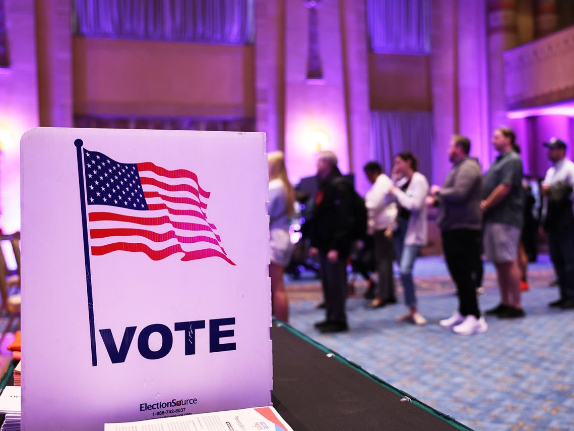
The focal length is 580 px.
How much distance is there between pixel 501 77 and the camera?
41.3 feet

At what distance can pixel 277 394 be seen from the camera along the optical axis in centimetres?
107

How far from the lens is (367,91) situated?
39.8 feet

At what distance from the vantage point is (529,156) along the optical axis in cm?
1267

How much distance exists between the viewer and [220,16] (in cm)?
1145

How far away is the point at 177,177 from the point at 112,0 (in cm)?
1119

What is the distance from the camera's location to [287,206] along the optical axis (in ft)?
14.3

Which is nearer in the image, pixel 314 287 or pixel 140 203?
pixel 140 203

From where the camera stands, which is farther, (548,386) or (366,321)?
(366,321)

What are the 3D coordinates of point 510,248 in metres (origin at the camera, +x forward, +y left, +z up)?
(5.01, -1.94, -0.28)

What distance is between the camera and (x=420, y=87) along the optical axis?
12755mm

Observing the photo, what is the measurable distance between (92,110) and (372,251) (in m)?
6.53

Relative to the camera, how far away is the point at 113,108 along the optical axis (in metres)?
10.9

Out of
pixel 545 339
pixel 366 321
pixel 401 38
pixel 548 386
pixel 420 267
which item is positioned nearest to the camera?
pixel 548 386

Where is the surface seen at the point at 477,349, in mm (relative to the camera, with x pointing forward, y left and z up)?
(4143, -1364, -961)

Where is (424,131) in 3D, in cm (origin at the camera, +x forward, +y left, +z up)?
(1262, -299, 183)

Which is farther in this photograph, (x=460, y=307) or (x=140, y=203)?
(x=460, y=307)

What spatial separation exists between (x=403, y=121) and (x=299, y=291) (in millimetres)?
6261

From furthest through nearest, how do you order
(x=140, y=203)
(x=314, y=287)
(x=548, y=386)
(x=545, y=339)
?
(x=314, y=287) > (x=545, y=339) > (x=548, y=386) > (x=140, y=203)

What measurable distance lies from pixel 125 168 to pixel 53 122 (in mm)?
10466

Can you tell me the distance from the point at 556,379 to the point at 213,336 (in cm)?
310

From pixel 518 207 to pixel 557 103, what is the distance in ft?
24.1

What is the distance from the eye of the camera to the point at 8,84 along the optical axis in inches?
406
